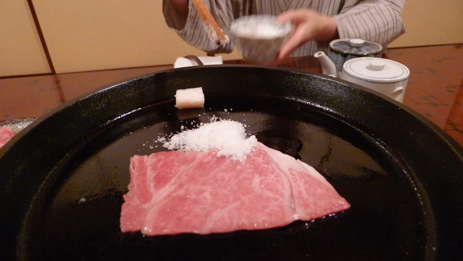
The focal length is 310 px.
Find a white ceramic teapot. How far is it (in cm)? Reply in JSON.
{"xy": [370, 74], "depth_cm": 36.6}
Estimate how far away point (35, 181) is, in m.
0.29
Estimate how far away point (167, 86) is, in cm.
40.3
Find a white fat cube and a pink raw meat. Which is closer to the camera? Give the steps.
White fat cube: pixel (189, 98), depth ≈ 37.6 cm
Pink raw meat: pixel (222, 193), depth ≈ 28.0 cm
Compare the depths: 28.0 < 37.6
Closer to the camera: pink raw meat
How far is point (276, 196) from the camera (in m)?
0.28
